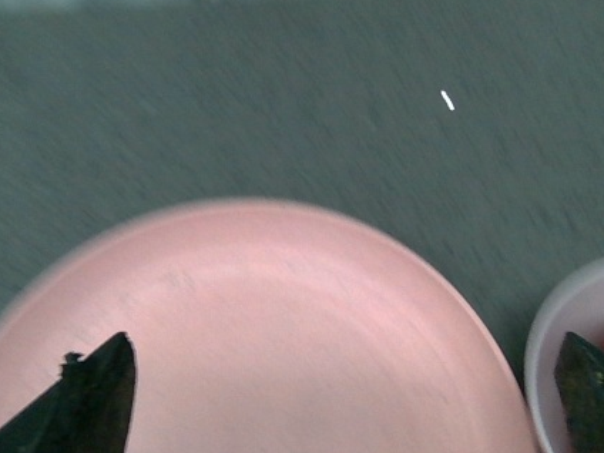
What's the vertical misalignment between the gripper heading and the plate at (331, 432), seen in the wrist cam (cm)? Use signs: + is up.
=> -11.6
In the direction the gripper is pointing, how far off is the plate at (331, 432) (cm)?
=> 8.6
